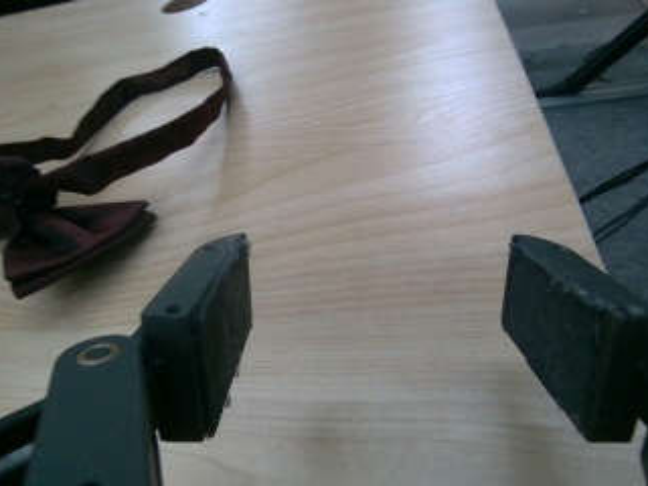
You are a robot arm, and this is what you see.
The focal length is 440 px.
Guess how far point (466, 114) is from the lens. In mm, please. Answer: 193 mm
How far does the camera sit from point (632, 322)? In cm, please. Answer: 6.3 cm
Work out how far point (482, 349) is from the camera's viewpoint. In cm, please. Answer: 12.1 cm
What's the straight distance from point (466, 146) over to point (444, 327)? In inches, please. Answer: 3.4 in
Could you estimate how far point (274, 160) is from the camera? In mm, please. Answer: 203 mm
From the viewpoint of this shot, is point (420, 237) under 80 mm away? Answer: No
